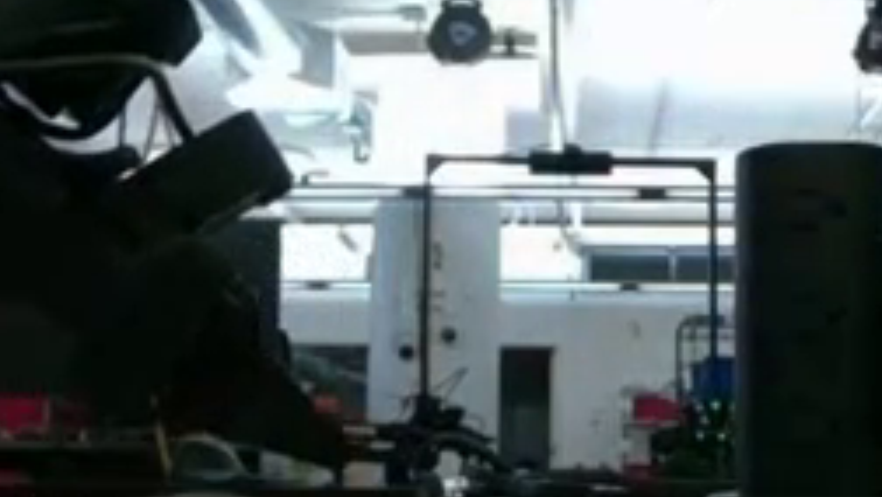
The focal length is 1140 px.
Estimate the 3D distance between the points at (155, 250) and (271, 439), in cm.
9.9
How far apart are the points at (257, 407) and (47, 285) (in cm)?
8.6
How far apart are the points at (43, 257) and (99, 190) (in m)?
0.031
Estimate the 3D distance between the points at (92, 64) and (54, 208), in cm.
5.6
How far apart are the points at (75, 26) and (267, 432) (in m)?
0.164
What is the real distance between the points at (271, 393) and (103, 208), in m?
0.092
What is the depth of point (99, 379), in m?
0.355
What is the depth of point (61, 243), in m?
0.411
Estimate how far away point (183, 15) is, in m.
0.449
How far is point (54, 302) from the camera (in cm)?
41.6
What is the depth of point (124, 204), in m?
0.419
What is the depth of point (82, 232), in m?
0.415
